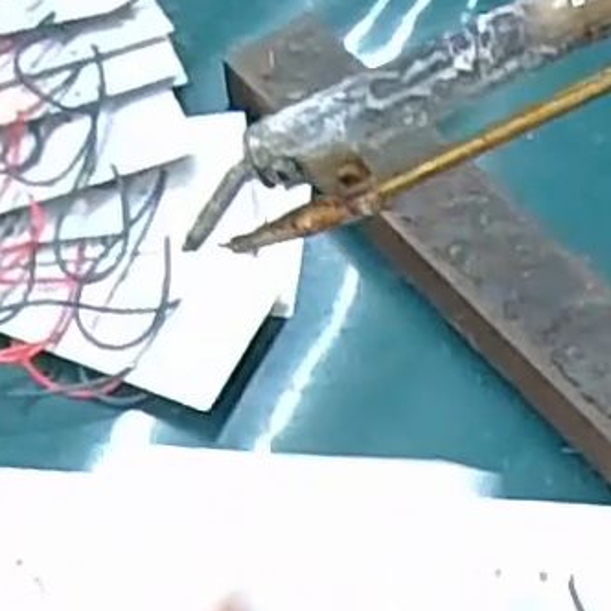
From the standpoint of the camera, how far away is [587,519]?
0.894 ft

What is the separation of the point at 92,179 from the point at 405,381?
0.331ft

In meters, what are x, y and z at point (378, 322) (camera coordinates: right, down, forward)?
(0.019, 0.005, 0.300)

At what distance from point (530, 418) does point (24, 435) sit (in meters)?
0.13

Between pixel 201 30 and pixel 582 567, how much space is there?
0.682 ft

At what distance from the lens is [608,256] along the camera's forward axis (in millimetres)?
323

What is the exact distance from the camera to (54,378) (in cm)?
29.7

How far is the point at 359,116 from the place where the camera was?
0.649 ft

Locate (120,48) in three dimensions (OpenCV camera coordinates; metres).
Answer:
(-0.053, -0.074, 0.336)

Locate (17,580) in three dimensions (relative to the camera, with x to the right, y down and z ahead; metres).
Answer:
(-0.065, 0.063, 0.269)

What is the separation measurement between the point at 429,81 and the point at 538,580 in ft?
0.43

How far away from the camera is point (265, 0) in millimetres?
379

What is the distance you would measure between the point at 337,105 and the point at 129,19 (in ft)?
0.53

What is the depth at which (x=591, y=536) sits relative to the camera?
0.27m

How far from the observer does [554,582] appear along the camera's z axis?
0.26 meters

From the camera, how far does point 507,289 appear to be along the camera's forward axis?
288mm

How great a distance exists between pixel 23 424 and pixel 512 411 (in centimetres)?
12.4

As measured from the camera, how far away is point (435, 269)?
0.29m
